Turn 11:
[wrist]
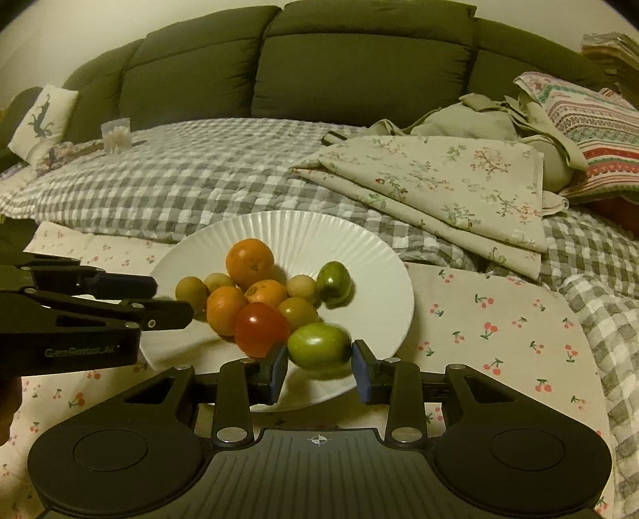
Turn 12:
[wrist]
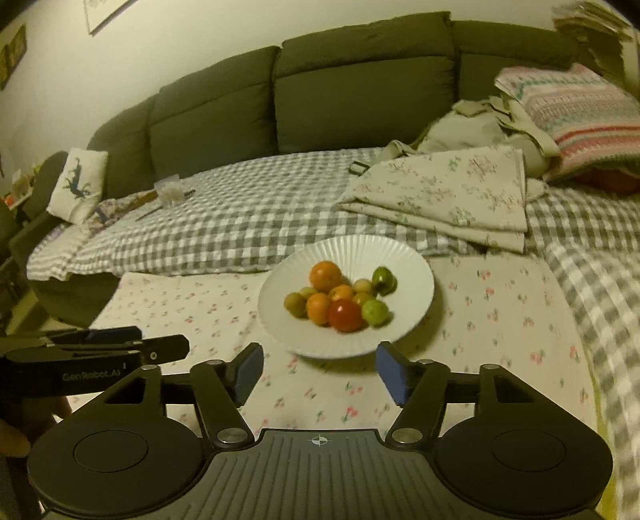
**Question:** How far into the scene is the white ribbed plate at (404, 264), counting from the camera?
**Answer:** 36.9 cm

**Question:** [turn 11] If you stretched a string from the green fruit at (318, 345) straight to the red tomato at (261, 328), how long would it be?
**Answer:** 6.5 cm

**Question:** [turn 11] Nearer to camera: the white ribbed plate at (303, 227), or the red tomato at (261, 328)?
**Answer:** the red tomato

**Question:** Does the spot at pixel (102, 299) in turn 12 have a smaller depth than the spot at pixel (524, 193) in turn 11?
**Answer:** no

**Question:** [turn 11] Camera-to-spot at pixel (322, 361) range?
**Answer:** 13.0 cm

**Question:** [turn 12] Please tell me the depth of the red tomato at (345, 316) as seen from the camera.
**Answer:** 31.7 cm

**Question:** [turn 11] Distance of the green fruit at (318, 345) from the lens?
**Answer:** 13.1 cm

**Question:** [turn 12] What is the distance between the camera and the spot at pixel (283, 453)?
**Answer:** 5.2 cm

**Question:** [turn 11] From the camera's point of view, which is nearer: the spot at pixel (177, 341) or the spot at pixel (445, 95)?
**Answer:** the spot at pixel (177, 341)

